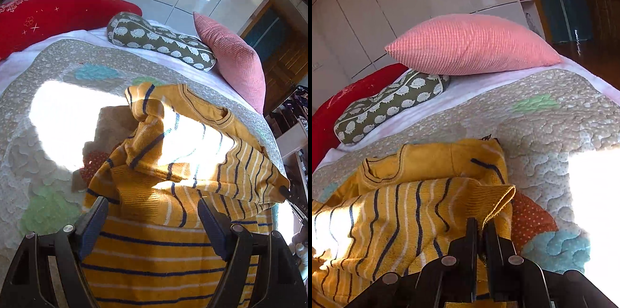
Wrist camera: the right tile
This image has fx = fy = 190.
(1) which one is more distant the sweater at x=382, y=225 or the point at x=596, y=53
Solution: point at x=596, y=53
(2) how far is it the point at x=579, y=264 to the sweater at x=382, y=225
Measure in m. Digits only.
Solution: 0.208
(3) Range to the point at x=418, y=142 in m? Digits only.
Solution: 0.363
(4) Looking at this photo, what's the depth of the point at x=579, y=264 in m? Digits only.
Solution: 0.114
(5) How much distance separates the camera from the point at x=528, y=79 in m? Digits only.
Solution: 0.380
